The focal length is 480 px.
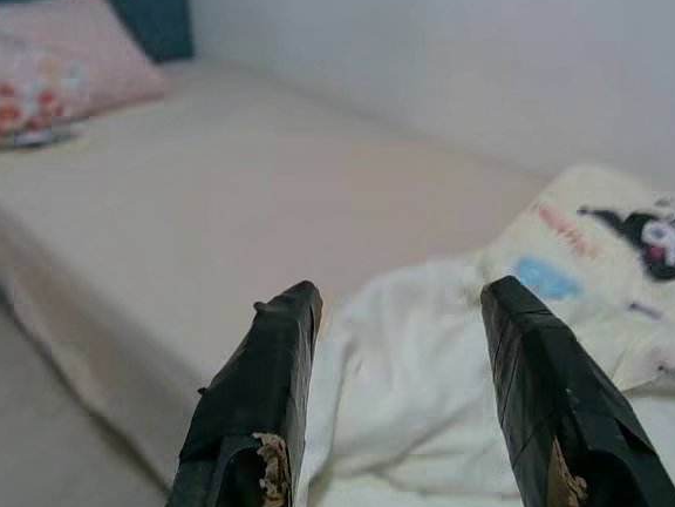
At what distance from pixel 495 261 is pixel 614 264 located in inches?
11.15

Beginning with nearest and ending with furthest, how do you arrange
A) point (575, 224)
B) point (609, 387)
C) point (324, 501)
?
point (609, 387), point (324, 501), point (575, 224)

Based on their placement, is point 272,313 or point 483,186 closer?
point 272,313

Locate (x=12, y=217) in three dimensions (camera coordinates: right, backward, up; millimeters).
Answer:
(-568, -843, 63)

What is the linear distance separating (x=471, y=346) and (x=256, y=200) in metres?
0.489

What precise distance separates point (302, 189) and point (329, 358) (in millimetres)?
496

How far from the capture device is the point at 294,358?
7.5cm

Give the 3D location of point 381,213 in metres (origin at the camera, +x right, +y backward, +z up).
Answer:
(0.078, -0.828, 0.071)

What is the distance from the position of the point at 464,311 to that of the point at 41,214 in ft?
2.424

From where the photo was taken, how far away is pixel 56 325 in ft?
2.716

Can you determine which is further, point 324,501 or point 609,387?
point 324,501

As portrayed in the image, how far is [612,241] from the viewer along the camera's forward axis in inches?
29.47

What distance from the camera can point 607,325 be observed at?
0.483m

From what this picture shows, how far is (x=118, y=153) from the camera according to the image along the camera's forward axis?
0.974 meters

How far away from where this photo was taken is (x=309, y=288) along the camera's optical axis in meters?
0.103

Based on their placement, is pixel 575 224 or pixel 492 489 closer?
pixel 492 489

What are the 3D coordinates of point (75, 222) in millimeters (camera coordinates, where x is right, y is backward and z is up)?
(-447, -821, 54)

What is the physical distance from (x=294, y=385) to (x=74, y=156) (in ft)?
3.466

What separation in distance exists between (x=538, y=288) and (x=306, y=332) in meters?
0.476

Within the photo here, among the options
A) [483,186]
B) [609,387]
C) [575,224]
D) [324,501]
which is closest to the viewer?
[609,387]

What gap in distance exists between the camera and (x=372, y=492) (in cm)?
39.4

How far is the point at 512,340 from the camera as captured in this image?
0.276 ft

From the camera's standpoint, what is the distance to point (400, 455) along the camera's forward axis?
16.28 inches
